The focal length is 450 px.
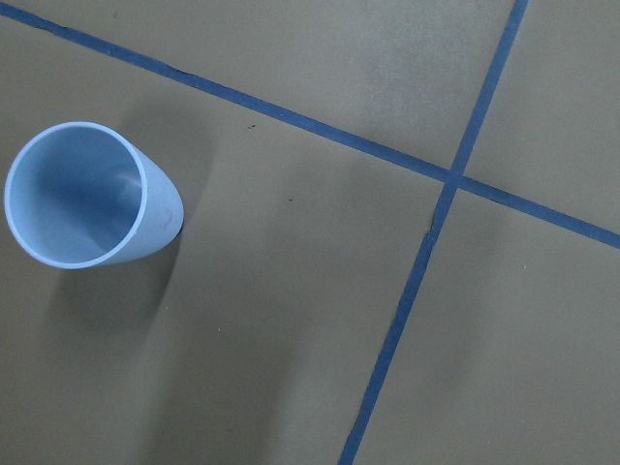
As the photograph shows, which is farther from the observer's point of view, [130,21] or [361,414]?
[130,21]

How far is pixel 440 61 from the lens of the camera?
347 millimetres

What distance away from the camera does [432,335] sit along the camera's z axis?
33.1 cm

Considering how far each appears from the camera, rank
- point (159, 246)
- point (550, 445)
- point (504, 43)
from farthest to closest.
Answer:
point (504, 43)
point (550, 445)
point (159, 246)

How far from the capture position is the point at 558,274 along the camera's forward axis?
0.332 metres

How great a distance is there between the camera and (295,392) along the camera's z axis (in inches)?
13.01

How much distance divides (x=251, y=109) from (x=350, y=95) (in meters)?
0.077

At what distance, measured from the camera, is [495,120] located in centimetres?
34.2

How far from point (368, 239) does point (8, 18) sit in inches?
13.33

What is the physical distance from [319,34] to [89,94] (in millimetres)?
186

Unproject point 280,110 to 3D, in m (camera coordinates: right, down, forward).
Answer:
(-0.024, -0.093, 0.346)

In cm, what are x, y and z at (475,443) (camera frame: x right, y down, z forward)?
(11.9, 15.4, 32.5)

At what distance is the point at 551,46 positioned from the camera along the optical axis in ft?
1.134

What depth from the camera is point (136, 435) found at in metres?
0.331

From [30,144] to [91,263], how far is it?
0.073m

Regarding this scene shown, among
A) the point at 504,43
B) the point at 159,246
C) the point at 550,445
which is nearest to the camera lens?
the point at 159,246

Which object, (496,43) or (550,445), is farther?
(496,43)

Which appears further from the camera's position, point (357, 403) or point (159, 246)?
point (357, 403)

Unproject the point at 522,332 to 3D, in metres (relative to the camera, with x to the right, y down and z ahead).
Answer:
(0.156, 0.075, 0.330)

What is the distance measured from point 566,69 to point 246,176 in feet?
0.852

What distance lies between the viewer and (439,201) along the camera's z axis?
1.110 feet

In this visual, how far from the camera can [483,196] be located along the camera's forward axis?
338 mm

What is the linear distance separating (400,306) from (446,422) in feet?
0.294
